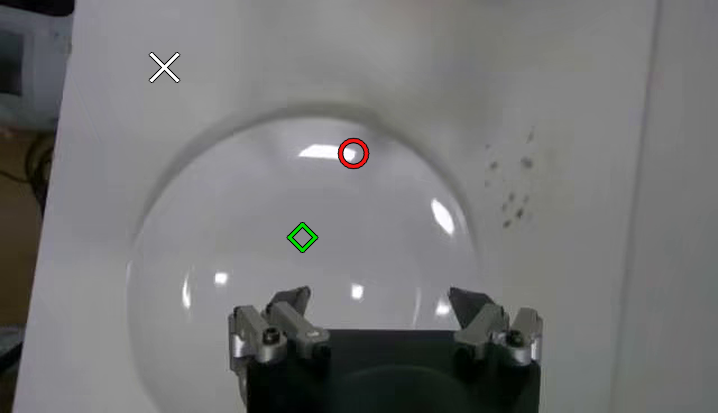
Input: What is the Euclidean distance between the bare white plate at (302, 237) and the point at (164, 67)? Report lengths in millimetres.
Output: 191
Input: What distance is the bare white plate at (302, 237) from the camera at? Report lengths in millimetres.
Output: 348
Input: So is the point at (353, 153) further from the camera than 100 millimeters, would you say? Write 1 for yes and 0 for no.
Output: 1
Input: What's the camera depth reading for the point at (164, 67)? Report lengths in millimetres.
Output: 322
